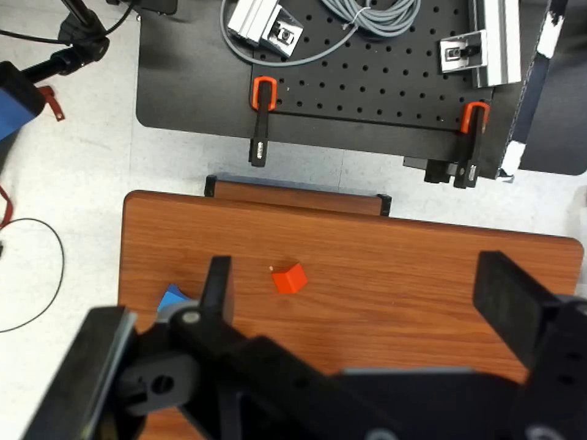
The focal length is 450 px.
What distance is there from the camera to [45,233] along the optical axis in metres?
1.307

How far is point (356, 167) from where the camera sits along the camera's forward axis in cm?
134.2

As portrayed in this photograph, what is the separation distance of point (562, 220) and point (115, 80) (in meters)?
1.384

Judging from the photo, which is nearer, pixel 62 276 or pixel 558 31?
pixel 558 31

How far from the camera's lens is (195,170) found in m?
1.290

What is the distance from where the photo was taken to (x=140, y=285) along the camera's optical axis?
22.52 inches

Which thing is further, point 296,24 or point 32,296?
point 32,296

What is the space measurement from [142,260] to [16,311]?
3.437 ft

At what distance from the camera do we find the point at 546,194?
4.562 ft

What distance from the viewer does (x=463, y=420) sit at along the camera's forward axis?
84mm

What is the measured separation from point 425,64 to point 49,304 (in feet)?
4.236

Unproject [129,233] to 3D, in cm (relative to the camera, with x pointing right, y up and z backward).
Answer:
(-20.7, -1.7, -55.8)

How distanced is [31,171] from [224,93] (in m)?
0.970

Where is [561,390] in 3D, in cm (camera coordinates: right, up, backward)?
(4.8, -3.1, -8.2)

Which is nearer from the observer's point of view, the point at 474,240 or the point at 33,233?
the point at 474,240

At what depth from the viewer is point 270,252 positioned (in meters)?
0.572

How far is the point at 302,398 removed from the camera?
8.0 centimetres

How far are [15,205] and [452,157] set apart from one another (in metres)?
1.233

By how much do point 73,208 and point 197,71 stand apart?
0.921 meters

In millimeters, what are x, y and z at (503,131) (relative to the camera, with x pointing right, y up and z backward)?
(265, 112, -577)

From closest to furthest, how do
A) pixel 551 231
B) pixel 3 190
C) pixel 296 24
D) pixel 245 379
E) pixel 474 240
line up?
pixel 245 379, pixel 296 24, pixel 474 240, pixel 3 190, pixel 551 231

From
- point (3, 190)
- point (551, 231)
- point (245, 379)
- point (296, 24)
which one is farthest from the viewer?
point (551, 231)

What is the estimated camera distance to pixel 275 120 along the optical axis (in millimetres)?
570
